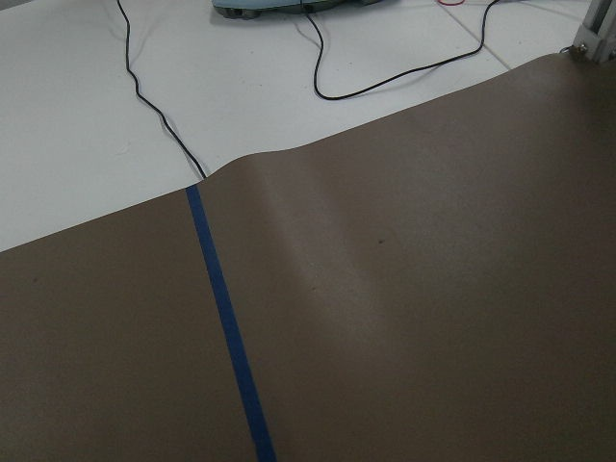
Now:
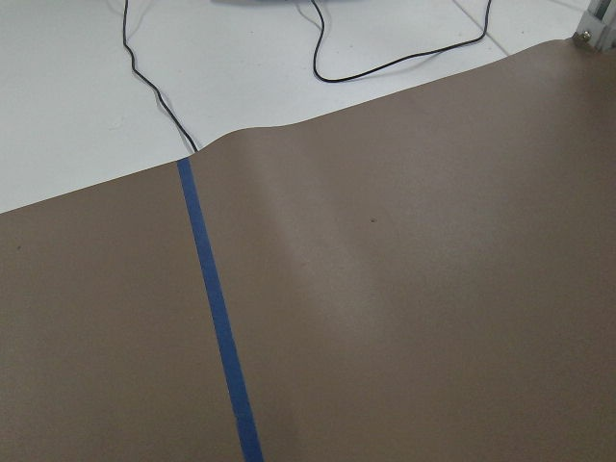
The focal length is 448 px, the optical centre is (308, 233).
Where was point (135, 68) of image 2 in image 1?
[139, 93]
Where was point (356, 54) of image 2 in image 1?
[356, 71]
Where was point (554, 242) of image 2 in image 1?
[561, 257]
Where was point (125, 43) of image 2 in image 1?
[128, 69]
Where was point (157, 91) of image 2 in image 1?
[162, 116]
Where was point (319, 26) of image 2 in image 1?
[318, 45]
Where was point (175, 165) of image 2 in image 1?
[184, 192]
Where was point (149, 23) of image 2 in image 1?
[151, 48]
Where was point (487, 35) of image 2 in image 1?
[485, 46]
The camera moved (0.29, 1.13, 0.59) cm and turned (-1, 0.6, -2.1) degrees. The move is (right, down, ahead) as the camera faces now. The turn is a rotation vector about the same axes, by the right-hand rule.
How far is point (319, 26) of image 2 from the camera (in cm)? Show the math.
Same point in image 1: (318, 45)
Lens distortion: small
Corrected for the turn = (318, 45) rotated by (1, -0.6, 2.1) degrees = (320, 36)
Shift in y = 36 - 26 = 10 px
Pixels from centre = 36 - 233 = -197 px
Depth = (focal length × move down - pixels from centre × move ahead) / shift = (448 × 1.13 - (-197) × 0.59) / 10 = (506.24 - (-116.23)) / 10 = 622.47 / 10 = 62.2 cm
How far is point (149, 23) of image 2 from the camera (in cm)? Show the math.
Same point in image 1: (151, 48)
Lens distortion: small
Corrected for the turn = (151, 48) rotated by (1, -0.6, 2.1) degrees = (152, 32)
Shift in y = 32 - 23 = 9 px, too small to triangulate
Depth by eye ≈ 67.6 cm
